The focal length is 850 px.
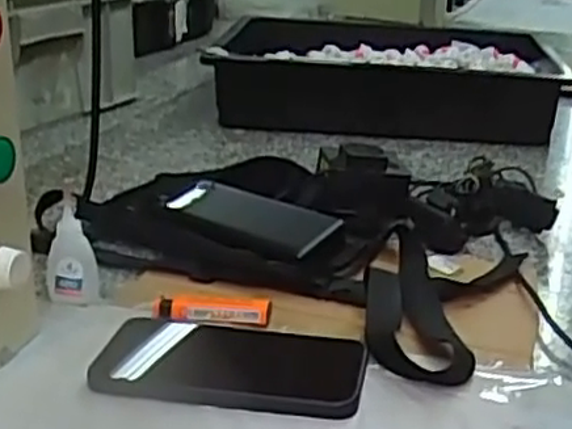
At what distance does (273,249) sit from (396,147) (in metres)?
0.406

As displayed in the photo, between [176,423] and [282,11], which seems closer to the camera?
[176,423]

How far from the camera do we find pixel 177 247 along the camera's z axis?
710 millimetres

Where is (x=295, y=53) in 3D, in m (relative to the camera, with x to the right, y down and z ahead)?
(0.016, -0.242, 1.271)

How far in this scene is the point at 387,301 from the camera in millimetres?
602

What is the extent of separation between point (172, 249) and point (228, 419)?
0.240 metres

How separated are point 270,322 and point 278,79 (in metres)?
0.483

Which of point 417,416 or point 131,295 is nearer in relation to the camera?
point 417,416

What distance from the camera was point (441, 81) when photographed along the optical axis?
1.008m

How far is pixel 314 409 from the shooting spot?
0.496 meters

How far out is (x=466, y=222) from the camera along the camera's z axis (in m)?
0.755

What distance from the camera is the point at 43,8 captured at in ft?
3.291

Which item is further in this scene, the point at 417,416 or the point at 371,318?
the point at 371,318

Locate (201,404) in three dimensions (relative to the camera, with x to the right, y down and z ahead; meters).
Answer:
(-0.049, 0.113, 0.510)

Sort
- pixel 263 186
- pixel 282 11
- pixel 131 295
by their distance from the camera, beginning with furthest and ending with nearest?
pixel 282 11 > pixel 263 186 > pixel 131 295

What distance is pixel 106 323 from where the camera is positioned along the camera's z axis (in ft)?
1.998

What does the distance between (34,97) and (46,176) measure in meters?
0.184

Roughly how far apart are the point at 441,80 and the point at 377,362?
0.540m

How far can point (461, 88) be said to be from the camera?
1.004 m

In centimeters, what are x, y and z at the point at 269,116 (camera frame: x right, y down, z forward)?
(-1.9, -12.1, 104.6)

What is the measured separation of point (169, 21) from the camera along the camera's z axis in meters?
1.528

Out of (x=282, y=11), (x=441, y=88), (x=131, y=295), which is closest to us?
(x=131, y=295)

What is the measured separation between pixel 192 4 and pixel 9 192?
1.077 m
